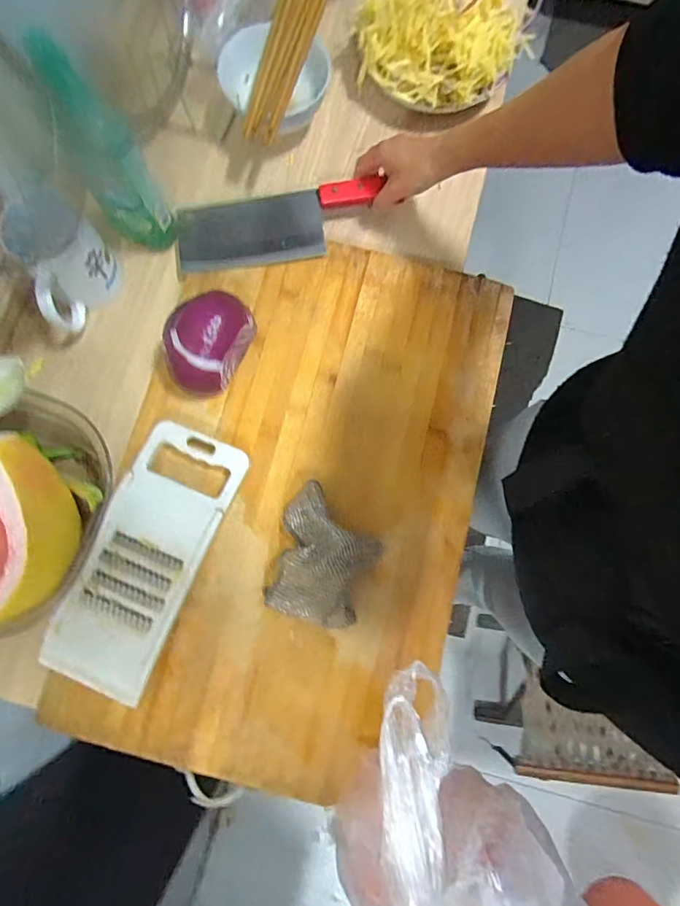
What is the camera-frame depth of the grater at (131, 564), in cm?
45.6
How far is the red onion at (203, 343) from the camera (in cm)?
47.9
